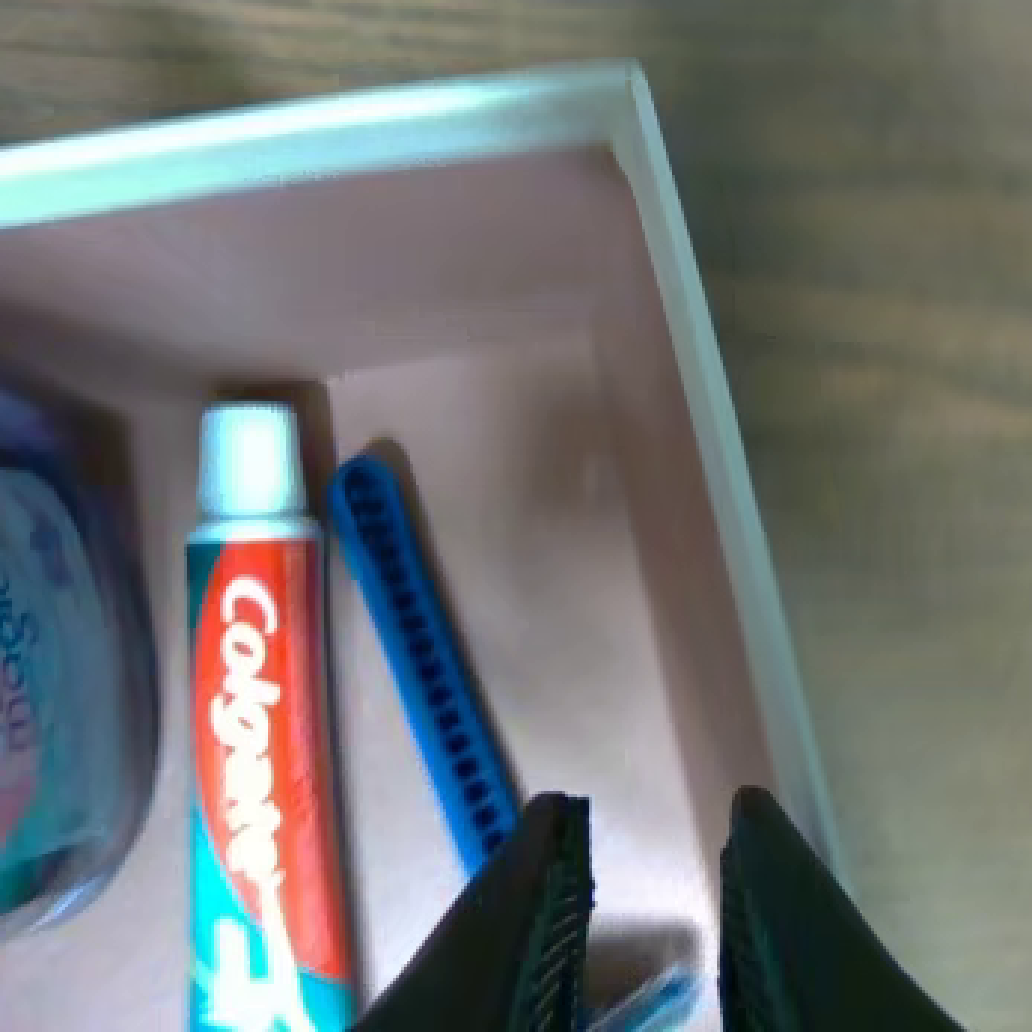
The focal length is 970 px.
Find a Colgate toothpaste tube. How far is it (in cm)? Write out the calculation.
Location: (272, 982)
Endpoints: (195, 718), (326, 717)
Apparent span = sqrt((326 - 195)^2 + (718 - 717)^2) = 131 px
Real span: about 2.0 cm
Distance = focal length * real span / apparent span = 970 * 2.0 / 131 = 14.8 cm
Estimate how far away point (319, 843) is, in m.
0.157
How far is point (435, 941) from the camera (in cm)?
6.5
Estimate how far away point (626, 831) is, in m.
0.177
